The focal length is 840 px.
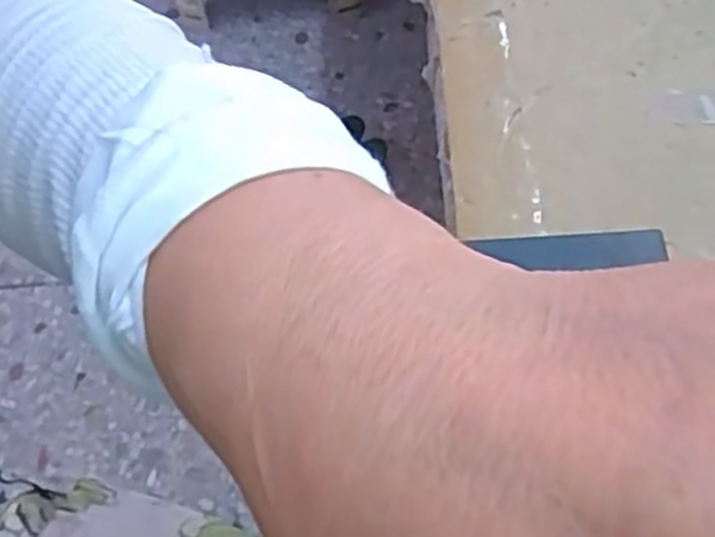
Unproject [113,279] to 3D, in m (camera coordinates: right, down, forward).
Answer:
(-0.043, 0.001, 0.152)

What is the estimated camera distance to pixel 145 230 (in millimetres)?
149

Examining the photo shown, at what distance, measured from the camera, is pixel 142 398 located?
111.4 centimetres

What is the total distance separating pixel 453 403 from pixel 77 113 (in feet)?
0.392

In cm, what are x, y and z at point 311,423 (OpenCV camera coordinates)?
(-0.6, 2.0, 11.4)

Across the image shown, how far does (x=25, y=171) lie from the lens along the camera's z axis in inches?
7.59

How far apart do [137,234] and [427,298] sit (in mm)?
58

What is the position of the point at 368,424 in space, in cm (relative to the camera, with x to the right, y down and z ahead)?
(0.2, 1.9, 10.9)

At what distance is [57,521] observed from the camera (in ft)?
1.235

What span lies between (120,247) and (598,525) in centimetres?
9.6

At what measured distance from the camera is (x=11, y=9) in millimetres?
213

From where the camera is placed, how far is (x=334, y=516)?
107mm

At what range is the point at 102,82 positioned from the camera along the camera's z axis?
188 millimetres

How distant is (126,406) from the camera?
1.121m

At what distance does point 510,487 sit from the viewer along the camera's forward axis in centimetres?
9.5
